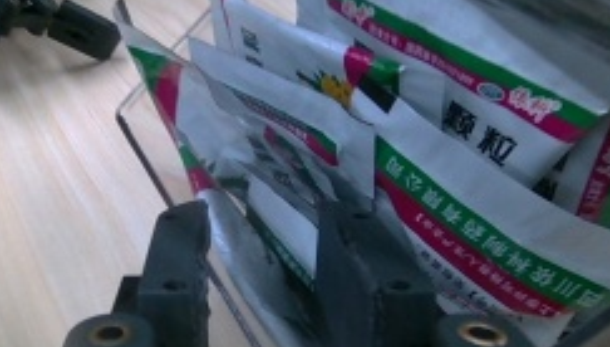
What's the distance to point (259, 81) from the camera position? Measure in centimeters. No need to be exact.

~14 cm

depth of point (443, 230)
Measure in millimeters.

~117 mm

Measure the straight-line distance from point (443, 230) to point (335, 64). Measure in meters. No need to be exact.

~0.04 m

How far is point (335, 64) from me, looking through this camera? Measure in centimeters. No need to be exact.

~12 cm

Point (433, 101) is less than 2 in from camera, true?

no

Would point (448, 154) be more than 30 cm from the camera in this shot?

no

